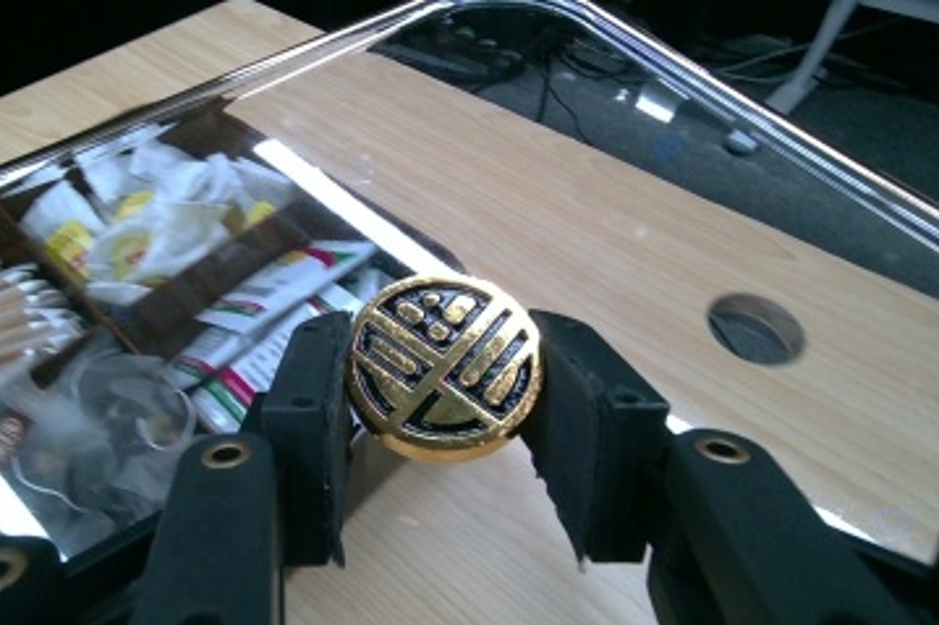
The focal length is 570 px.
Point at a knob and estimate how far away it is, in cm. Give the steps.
Location: (443, 367)
Edges: (445, 275), (445, 458)
Apparent size = 458 - 275 = 183 px
Real size ≈ 3.1 cm
Depth = focal length · real size / apparent size = 570 · 3.1 / 183 = 9.7 cm
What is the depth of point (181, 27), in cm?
53.1
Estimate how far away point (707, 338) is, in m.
0.304
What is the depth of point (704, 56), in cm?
170.1
